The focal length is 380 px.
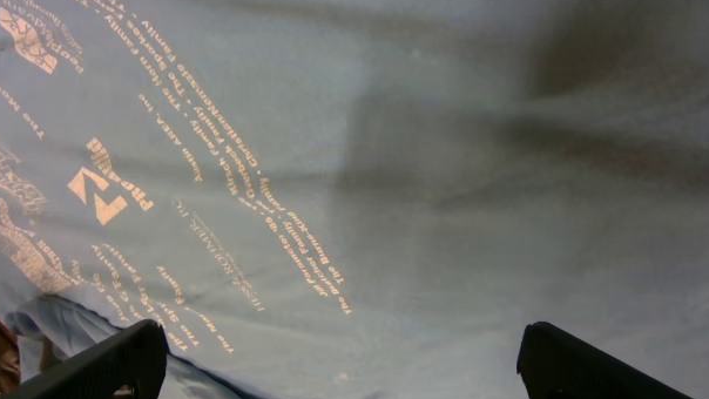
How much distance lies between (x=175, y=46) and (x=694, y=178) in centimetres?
21.3

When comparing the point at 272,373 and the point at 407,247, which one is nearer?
the point at 407,247

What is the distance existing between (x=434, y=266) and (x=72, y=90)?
225 millimetres

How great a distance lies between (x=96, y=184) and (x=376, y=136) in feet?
0.654

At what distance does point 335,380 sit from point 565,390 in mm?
198

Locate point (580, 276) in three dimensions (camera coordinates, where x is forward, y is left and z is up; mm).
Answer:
(158, -93, -32)

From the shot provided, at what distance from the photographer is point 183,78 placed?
18.3 centimetres

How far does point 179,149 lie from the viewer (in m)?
0.205

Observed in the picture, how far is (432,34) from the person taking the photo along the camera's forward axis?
137 millimetres

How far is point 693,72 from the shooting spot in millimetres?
117

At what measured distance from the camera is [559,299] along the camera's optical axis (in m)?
0.166

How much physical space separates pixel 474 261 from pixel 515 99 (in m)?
0.073

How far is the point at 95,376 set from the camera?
0.067 m

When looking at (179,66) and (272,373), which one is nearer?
(179,66)

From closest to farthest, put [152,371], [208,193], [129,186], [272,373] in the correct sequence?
[152,371] → [208,193] → [129,186] → [272,373]

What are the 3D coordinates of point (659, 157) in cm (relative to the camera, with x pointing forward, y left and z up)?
(13.0, -10.2, 1.4)

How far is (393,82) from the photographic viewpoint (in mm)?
149

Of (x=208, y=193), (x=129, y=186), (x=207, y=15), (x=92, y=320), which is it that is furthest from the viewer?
(x=92, y=320)

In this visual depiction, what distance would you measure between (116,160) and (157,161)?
35 mm

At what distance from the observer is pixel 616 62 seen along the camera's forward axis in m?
0.122

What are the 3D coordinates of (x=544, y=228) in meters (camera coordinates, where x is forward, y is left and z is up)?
(0.154, -0.076, -0.012)

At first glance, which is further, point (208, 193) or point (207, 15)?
point (208, 193)

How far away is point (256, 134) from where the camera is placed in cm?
18.3
